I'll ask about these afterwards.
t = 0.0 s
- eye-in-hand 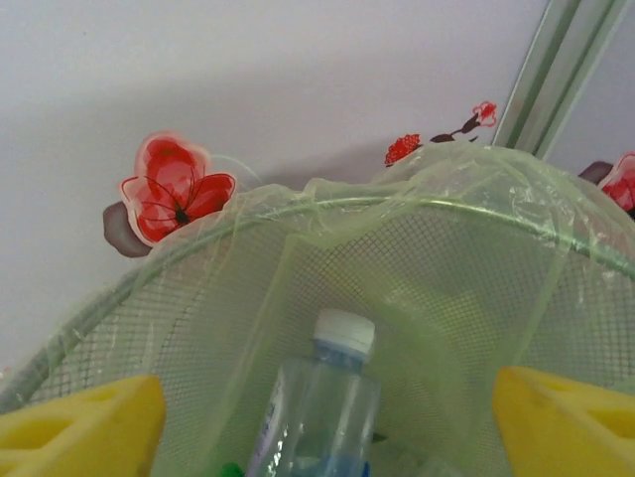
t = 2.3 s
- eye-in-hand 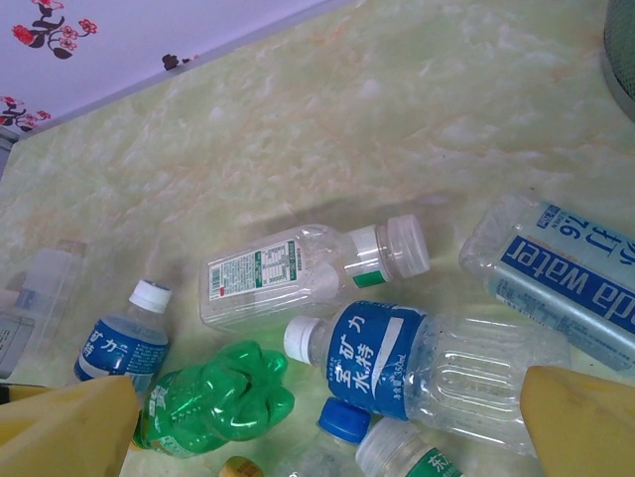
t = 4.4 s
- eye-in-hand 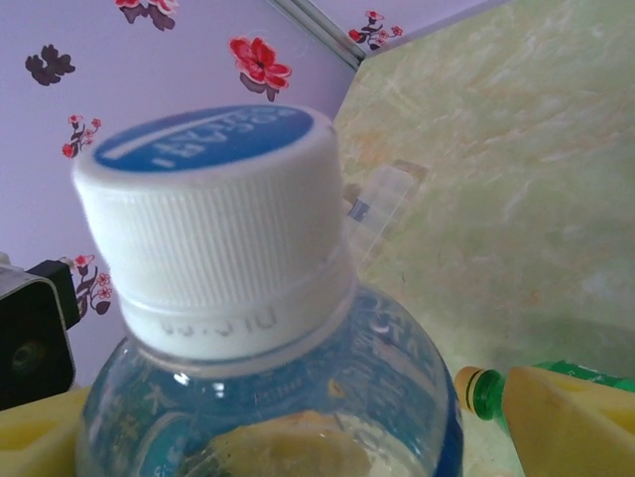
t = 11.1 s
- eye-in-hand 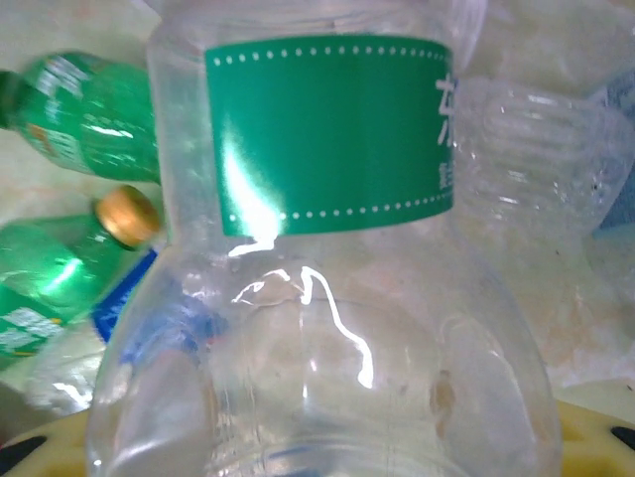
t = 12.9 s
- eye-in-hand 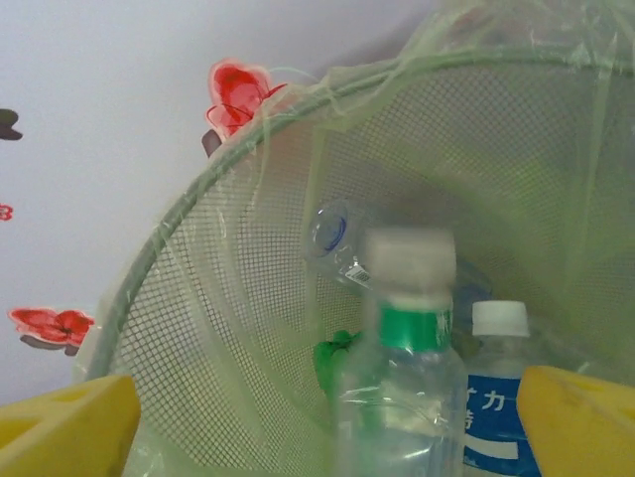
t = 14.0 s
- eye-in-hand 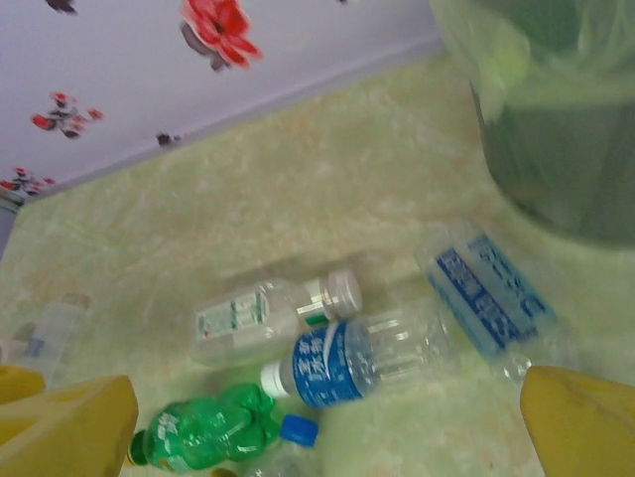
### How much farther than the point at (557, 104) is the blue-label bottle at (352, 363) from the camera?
Approximately 4.6 inches

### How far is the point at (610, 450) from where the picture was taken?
Approximately 2.6 inches

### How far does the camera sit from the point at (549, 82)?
Approximately 6.4 inches

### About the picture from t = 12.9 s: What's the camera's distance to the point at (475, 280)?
Approximately 12.0 inches

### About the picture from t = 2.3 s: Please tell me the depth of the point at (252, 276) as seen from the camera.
Approximately 10.4 inches

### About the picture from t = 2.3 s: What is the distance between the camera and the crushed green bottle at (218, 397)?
Approximately 9.8 inches

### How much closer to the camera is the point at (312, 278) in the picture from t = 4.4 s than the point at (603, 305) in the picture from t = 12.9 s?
5.8 inches

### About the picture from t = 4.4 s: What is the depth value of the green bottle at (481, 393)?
Approximately 9.7 inches

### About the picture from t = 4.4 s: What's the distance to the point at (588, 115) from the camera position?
Approximately 12.1 inches

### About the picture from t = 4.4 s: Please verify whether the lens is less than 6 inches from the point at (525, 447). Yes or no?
Yes

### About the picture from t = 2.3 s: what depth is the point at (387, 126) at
Approximately 12.9 inches

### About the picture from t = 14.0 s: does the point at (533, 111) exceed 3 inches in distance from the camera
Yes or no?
Yes

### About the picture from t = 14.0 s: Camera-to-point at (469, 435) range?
Approximately 11.3 inches

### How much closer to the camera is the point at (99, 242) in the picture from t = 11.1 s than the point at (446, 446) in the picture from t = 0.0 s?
3.5 inches

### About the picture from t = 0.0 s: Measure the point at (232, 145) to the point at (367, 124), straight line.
Approximately 3.8 inches

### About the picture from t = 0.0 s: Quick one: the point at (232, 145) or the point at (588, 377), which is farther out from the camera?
The point at (232, 145)

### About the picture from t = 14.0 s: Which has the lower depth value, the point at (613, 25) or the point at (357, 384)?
The point at (613, 25)

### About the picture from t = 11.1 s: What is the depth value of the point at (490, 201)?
Approximately 8.4 inches

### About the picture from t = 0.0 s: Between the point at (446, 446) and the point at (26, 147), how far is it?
Approximately 12.7 inches

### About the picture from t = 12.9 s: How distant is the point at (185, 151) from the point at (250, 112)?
Approximately 2.3 inches

